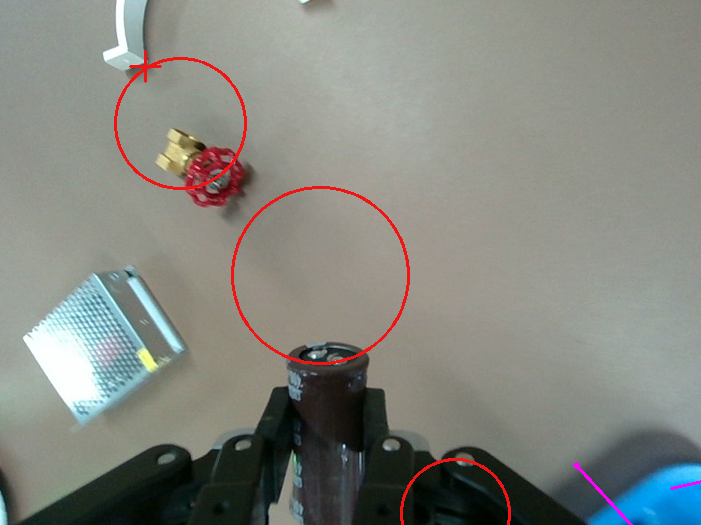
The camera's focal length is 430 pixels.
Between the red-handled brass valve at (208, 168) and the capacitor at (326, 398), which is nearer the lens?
The capacitor
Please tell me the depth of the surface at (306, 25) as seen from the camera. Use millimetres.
Roughly 338 mm
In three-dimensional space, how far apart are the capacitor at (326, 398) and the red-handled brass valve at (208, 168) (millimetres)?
Roughly 241 mm
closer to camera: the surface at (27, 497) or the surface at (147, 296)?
The surface at (147, 296)
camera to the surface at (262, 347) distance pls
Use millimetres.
Roughly 377 mm
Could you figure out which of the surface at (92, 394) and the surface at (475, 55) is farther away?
The surface at (92, 394)
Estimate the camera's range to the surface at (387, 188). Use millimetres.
Roughly 336 mm
